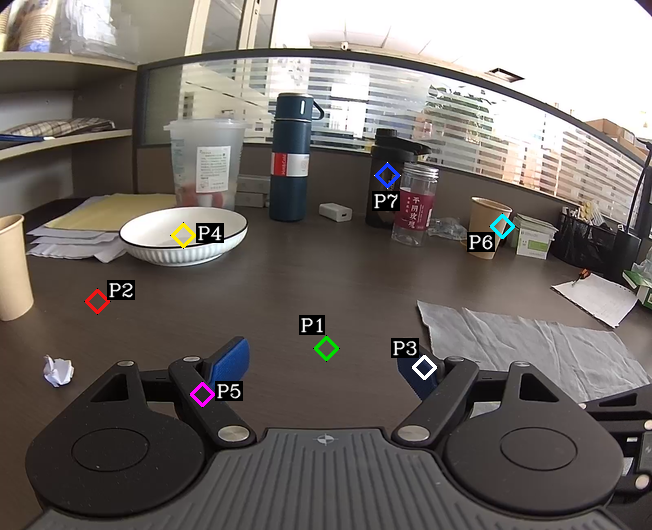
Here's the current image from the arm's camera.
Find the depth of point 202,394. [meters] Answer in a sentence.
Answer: In camera coordinates, point 202,394 has a depth of 0.073 m.
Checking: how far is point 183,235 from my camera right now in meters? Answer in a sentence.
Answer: The distance from the camera to point 183,235 is 0.414 m.
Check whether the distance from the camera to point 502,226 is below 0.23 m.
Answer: no
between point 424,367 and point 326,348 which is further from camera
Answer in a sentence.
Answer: Of the two, point 424,367 and point 326,348, the farther is point 326,348.
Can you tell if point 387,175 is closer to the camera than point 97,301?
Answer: no
